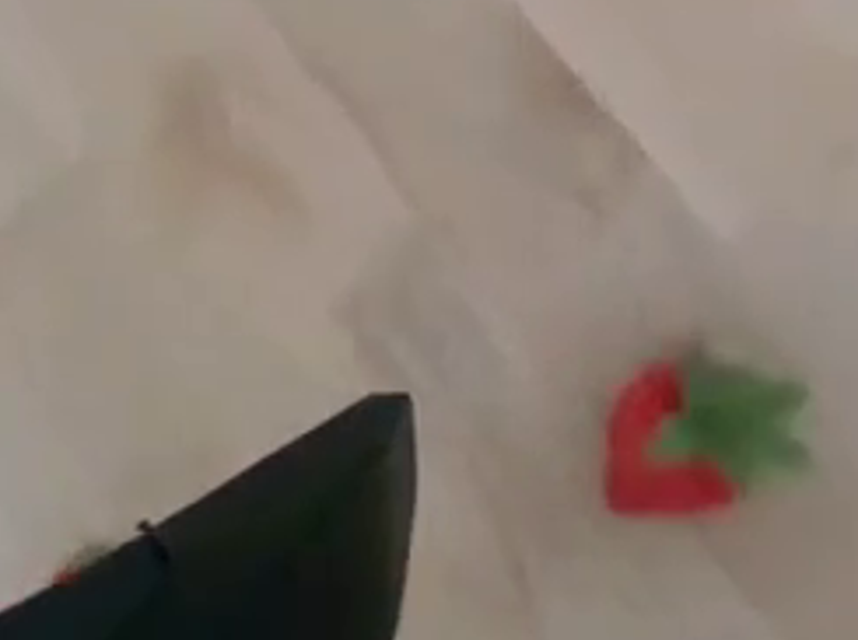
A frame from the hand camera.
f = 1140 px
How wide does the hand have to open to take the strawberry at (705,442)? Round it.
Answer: The real width of the strawberry at (705,442) is roughly 4 cm.
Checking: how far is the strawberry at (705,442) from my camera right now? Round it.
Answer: In this image, the depth of the strawberry at (705,442) is roughly 25 cm.
